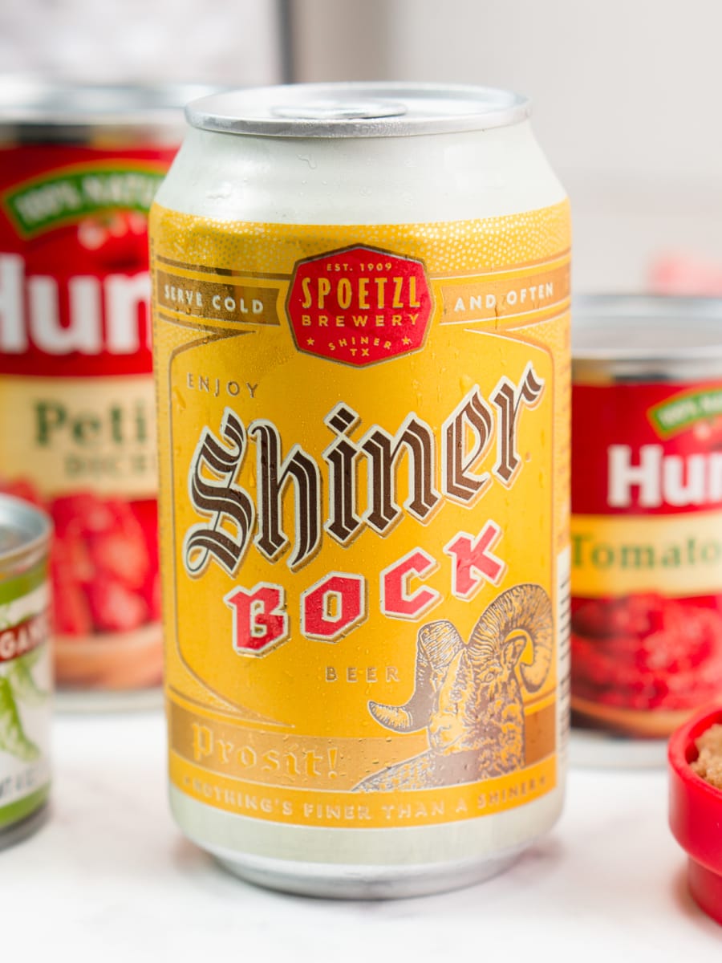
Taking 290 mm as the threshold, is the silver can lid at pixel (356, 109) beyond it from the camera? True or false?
True.

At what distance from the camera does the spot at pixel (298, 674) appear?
Approx. 379 mm.

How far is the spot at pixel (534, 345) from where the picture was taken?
Approx. 377 mm.

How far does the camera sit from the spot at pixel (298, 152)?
Approx. 363 mm.

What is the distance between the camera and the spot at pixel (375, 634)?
Approx. 377 mm.

